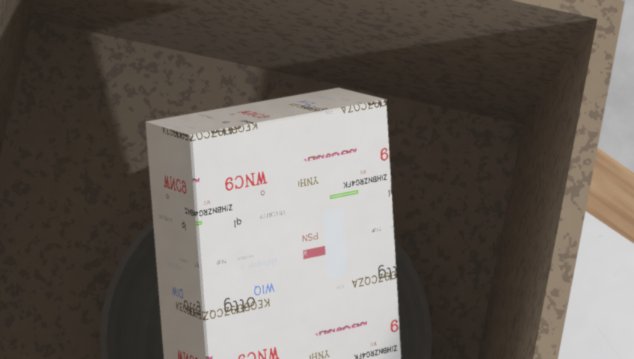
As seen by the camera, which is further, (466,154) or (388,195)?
(466,154)

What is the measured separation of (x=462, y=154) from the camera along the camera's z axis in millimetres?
1344

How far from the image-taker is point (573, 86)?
3.834 ft

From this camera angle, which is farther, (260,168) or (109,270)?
(109,270)

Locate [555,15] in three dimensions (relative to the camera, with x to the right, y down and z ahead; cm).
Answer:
(9.7, -6.7, 114.4)

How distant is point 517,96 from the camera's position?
1296 millimetres

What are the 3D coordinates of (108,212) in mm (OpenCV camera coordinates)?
(-98, 16, 1328)

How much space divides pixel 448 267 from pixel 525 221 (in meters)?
0.096

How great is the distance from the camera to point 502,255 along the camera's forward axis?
1.312m

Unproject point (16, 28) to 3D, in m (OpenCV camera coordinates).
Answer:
(-0.136, -0.069, 1.273)

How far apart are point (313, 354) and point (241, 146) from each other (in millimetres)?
93

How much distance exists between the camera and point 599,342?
133.6 centimetres

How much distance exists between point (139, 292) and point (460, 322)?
0.505ft

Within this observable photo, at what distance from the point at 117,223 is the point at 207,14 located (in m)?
0.124

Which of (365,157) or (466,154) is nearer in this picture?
(365,157)

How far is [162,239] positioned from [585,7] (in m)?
0.195

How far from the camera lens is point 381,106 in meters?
1.124

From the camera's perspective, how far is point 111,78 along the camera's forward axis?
133.9 centimetres

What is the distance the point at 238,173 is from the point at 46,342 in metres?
0.253

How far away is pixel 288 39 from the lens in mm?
1277

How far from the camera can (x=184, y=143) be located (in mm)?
1086
